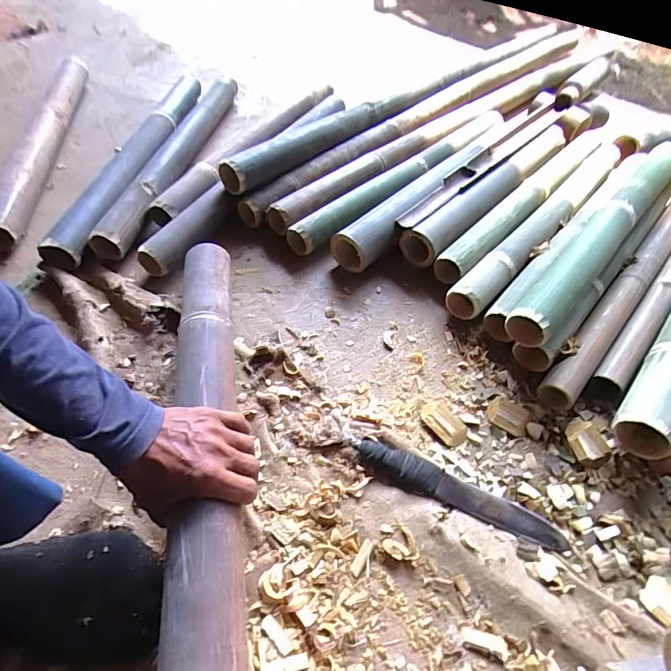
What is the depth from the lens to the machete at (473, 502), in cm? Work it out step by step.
Edges: (352, 447), (567, 540)
Physical size across the line of sight ≈ 28.3 cm
Size in pixels = sqrt((567 - 352)^2 + (540 - 447)^2) = 234 px
Focal length ≈ 400 px
Depth = focal length * physical size / size in pixels = 400 * 28.3 / 234 = 48.4 cm
